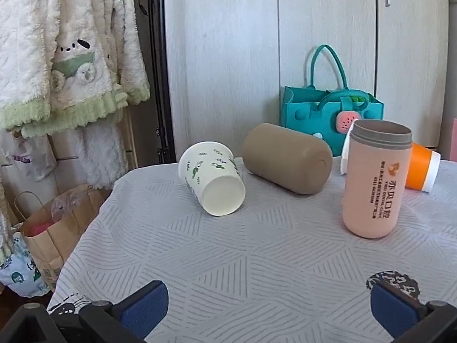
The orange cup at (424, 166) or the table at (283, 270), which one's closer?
the table

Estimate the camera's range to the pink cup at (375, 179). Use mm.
278 millimetres

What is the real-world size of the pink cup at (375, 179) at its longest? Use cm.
12.0 centimetres

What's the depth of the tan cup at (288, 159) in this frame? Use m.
0.381 metres

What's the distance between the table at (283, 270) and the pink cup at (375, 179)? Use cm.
11.7 centimetres

